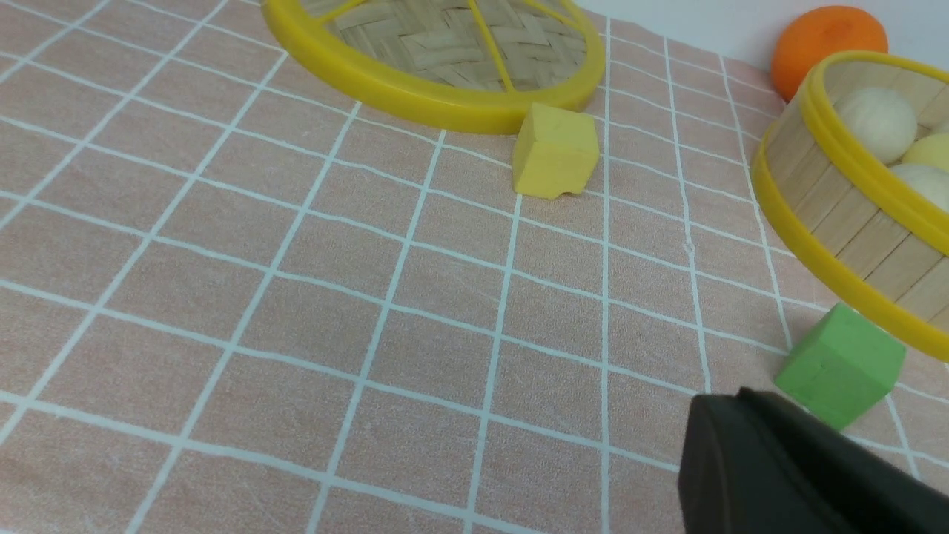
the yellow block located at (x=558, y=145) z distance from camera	33.6cm.
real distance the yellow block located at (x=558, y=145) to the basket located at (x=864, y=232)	16.4cm.
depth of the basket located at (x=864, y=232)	34.5cm.
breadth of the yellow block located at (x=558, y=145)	4.5cm.
